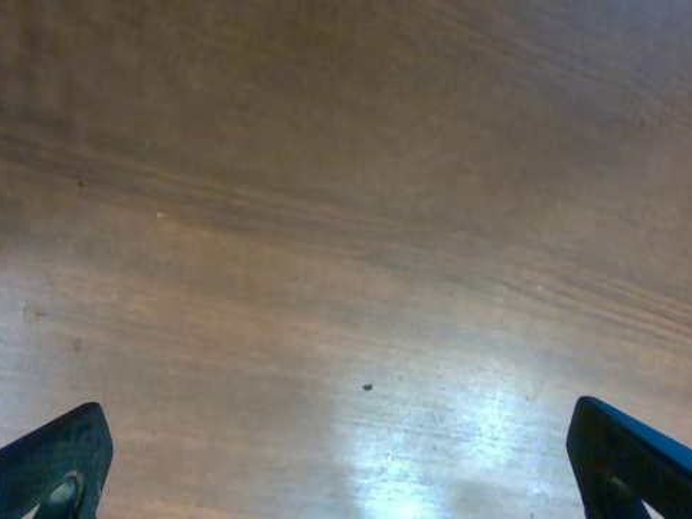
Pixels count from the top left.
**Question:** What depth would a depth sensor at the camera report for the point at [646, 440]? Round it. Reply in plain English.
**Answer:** The point at [646, 440] lies at roughly 7 centimeters from the camera.

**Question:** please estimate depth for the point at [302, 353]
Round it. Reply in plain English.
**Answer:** Relative to the camera, the point at [302, 353] sits at a depth of 36 centimeters.

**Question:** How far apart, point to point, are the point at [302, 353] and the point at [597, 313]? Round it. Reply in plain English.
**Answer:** Taking depth into account, the point at [302, 353] and the point at [597, 313] are 26 centimeters apart.

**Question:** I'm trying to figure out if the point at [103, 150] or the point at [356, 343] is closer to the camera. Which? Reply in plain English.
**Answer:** For the point at [103, 150] versus the point at [356, 343], closer to the camera is the point at [103, 150].

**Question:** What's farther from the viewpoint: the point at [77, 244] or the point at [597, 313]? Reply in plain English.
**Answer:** Between the point at [597, 313] and the point at [77, 244], the one that lies farther from the camera is the point at [597, 313].

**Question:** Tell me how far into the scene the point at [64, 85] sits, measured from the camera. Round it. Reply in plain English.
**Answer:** From the lens, the point at [64, 85] is about 29 centimeters away.

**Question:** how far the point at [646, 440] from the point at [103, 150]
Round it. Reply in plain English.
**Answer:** The point at [103, 150] lies at a distance from the point at [646, 440] of about 32 centimeters.

